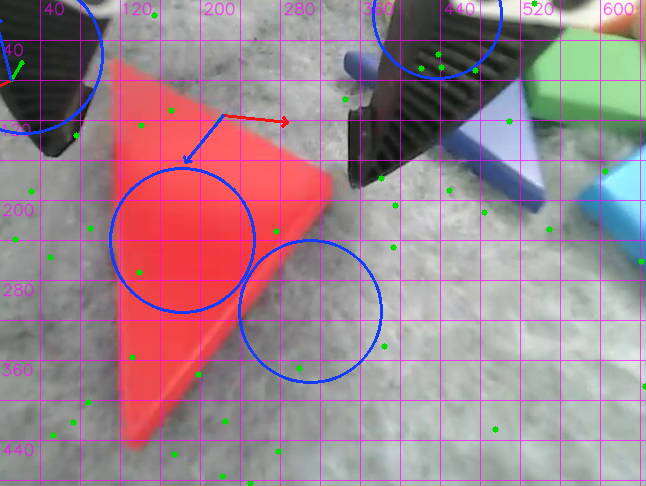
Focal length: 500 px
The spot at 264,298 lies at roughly 10.9 centimetres from the camera.
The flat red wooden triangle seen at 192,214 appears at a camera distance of 11.3 centimetres.
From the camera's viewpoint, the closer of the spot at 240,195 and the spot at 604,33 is the spot at 240,195.
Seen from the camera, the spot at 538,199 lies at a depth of 12.1 centimetres.
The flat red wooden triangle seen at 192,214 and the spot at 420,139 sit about 5.2 centimetres from each other.
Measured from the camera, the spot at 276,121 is 13.6 centimetres away.
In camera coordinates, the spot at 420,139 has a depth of 10.2 centimetres.
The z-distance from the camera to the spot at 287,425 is 9.5 centimetres.
